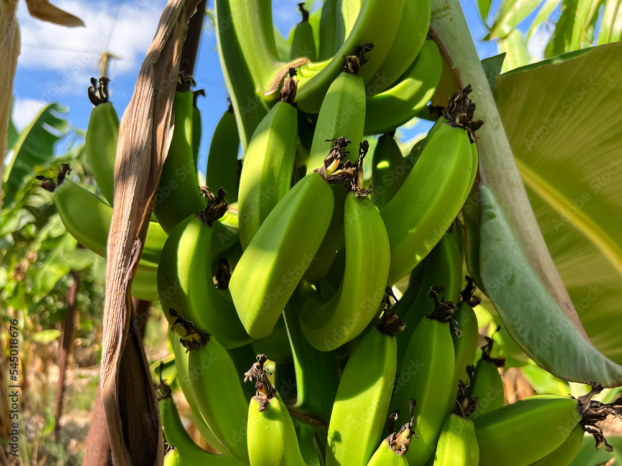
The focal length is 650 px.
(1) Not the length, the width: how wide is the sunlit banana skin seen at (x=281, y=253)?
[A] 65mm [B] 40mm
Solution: [B] 40mm
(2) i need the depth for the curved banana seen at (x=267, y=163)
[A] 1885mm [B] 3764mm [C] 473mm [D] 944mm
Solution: [C] 473mm
